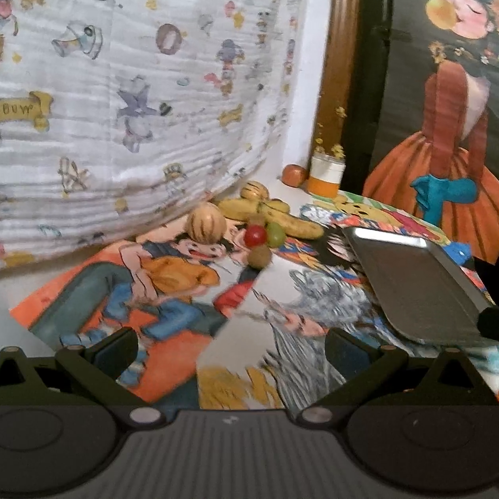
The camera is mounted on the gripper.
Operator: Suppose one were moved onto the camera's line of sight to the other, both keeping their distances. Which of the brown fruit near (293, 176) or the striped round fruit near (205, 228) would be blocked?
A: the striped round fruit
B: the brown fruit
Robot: B
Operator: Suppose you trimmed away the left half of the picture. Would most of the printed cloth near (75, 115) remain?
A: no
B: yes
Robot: A
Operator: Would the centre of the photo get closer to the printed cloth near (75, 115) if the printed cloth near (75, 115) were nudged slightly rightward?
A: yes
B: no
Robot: A
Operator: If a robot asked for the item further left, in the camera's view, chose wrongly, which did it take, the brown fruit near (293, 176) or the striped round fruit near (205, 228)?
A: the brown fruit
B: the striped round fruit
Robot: A
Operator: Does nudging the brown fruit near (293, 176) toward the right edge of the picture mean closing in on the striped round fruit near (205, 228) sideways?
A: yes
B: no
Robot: B
